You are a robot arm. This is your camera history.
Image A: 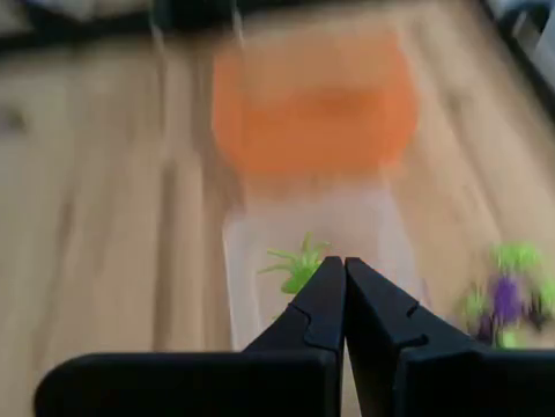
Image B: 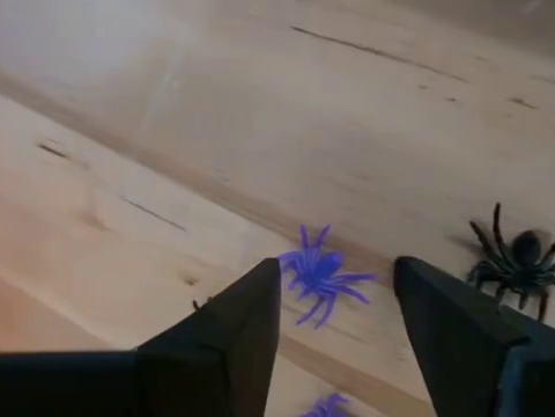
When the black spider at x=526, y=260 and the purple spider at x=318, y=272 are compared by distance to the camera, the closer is the black spider.
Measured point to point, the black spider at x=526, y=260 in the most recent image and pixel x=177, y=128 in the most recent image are four inches apart.
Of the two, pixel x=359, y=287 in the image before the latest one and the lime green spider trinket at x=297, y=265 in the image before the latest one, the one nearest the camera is pixel x=359, y=287 in the image before the latest one.
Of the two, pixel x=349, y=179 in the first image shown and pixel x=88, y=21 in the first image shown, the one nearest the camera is pixel x=349, y=179 in the first image shown.
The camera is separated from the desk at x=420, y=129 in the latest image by four inches.
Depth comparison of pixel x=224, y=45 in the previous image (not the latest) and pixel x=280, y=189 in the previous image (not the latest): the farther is pixel x=224, y=45 in the previous image (not the latest).
